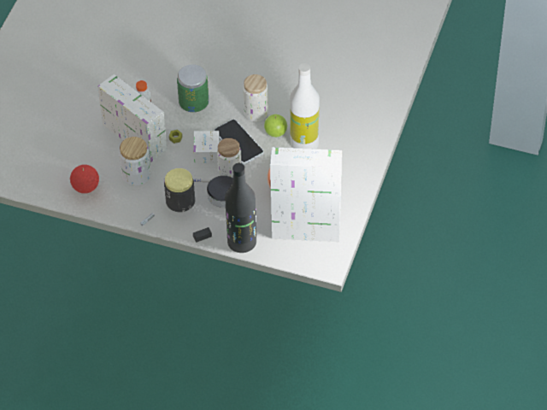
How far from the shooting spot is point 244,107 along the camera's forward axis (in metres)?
5.06

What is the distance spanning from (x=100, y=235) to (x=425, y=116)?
1.16m

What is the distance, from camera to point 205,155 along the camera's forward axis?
495.8cm

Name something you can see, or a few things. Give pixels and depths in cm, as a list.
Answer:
- block [202,234]: 481.6 cm
- bottle [304,112]: 486.8 cm

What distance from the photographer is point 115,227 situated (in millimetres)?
4863

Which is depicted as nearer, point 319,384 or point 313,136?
point 313,136

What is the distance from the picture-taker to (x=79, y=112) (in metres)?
5.10

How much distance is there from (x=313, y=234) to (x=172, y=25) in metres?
0.86

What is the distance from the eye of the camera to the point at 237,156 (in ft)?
16.06

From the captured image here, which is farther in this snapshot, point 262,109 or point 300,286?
point 300,286

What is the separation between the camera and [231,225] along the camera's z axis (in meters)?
4.72

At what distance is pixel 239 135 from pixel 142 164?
1.005 feet

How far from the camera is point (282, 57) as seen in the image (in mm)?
5216

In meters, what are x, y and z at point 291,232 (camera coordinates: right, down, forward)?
(0.047, 0.071, 4.802)

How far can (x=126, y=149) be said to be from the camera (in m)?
4.86

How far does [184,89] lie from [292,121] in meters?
0.32

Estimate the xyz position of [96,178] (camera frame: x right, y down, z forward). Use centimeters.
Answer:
(-46.3, -6.8, 489.3)

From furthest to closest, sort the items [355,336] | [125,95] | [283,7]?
[355,336] > [283,7] > [125,95]
